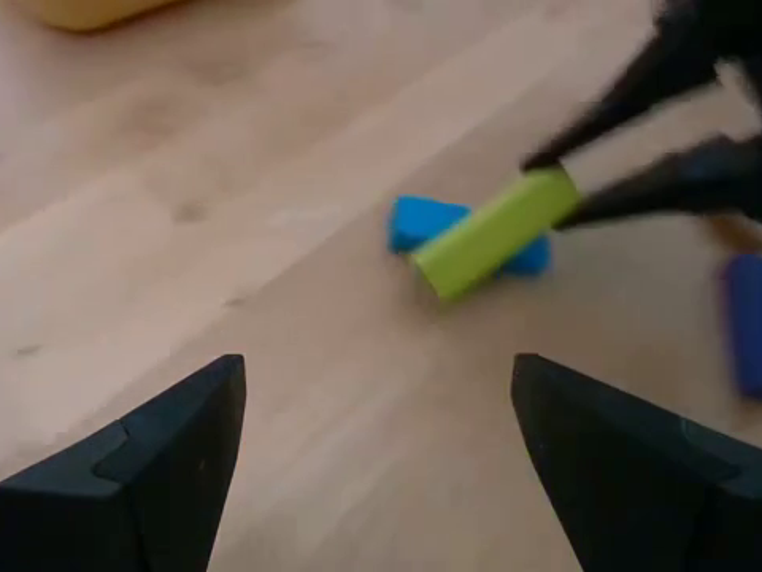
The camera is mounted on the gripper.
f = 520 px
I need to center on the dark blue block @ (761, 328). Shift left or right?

right

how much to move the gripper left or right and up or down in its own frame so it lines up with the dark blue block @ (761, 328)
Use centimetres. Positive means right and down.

[20, 5]

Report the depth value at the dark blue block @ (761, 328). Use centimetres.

25

